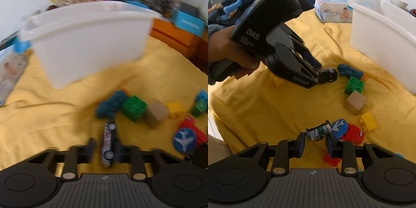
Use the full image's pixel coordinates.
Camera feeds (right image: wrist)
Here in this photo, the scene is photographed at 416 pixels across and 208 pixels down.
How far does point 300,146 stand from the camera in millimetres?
100

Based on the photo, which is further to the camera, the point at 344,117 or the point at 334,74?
the point at 334,74

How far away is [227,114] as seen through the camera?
0.698 feet

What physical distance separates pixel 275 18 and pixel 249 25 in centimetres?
2.7

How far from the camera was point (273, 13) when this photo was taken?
0.084 metres

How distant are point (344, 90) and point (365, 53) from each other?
0.460 ft

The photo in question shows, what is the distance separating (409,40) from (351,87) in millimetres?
159

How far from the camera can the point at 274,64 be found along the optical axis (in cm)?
12.2

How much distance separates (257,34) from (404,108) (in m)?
0.296

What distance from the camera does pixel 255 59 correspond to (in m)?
0.140

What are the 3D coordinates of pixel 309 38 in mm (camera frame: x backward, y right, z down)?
(-310, -7, -186)

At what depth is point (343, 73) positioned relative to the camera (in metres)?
0.246

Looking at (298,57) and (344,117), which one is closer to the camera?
(298,57)

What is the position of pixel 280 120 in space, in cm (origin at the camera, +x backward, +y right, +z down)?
(-21.6, -5.7, 3.0)

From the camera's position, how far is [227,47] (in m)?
0.105

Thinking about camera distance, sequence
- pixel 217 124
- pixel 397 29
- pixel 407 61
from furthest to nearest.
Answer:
pixel 217 124 → pixel 407 61 → pixel 397 29

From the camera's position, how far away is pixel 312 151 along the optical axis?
0.627ft
